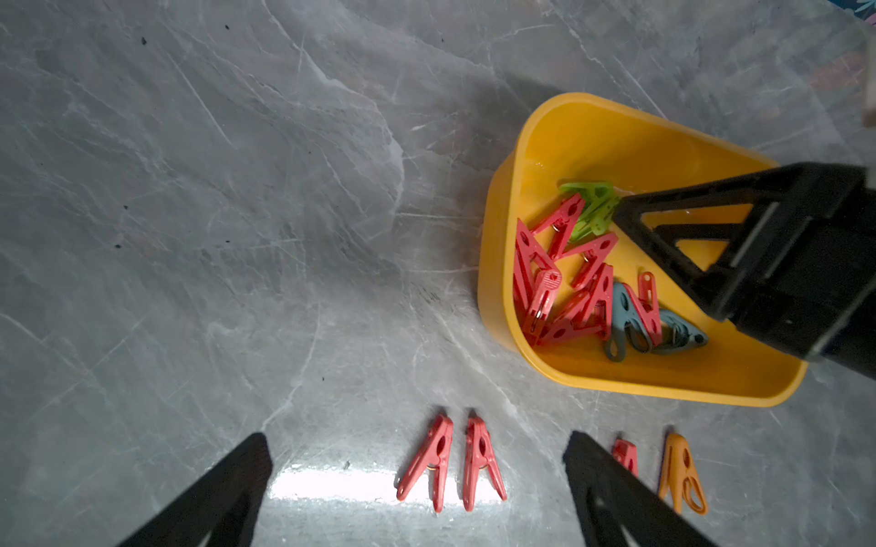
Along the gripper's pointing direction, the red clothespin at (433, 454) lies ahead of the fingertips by 6.8 centimetres.
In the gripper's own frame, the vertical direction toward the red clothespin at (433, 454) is down.
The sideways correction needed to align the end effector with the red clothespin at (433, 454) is 0.6 centimetres right.
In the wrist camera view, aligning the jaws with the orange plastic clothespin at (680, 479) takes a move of 20.7 centimetres right and 16.2 centimetres down.
